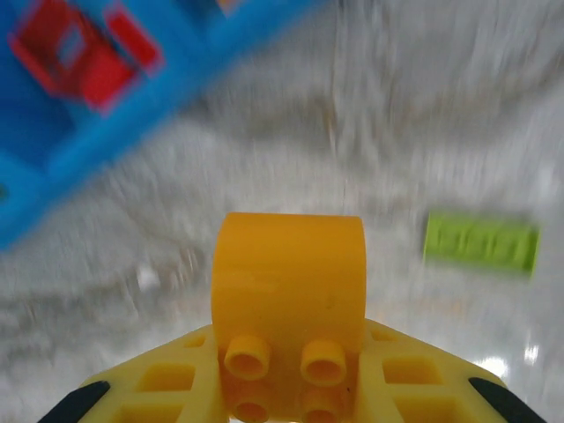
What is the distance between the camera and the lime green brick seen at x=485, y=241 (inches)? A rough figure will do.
8 inches

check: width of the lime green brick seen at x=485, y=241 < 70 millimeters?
Yes

